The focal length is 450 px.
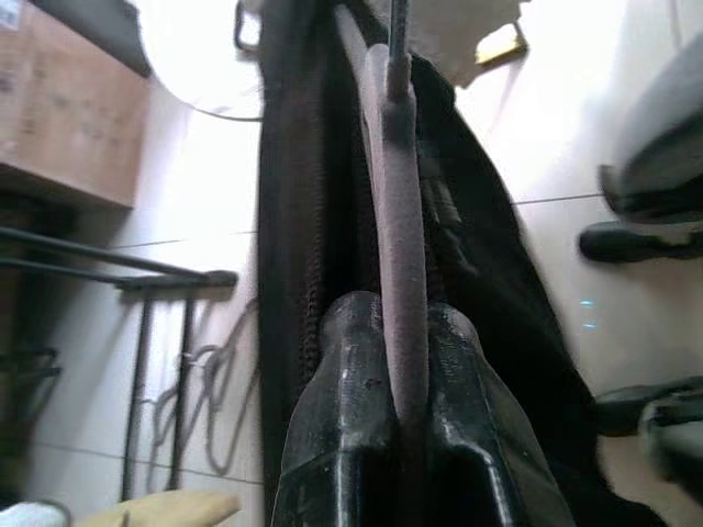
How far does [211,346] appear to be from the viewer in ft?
3.253

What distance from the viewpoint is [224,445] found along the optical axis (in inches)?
36.89

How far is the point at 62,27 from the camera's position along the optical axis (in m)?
1.043

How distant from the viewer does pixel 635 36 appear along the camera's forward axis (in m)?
0.776

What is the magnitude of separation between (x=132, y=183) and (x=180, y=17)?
27.30 inches

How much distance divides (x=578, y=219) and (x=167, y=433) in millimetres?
958

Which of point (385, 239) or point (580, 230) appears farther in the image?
point (580, 230)

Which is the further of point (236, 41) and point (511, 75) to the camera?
point (511, 75)

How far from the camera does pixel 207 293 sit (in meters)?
1.025

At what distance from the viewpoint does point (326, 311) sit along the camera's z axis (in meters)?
0.089

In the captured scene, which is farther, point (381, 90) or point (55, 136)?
point (55, 136)

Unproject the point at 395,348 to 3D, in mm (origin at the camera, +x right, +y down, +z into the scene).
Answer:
(6, 12, 64)

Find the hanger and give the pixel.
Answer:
[398,253]

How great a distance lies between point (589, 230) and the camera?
2.428ft

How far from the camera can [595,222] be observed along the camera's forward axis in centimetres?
75.2

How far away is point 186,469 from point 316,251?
1.039 metres

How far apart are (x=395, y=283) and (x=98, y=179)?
4.068 feet

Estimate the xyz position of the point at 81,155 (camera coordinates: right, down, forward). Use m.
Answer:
(-0.657, -0.261, 1.067)
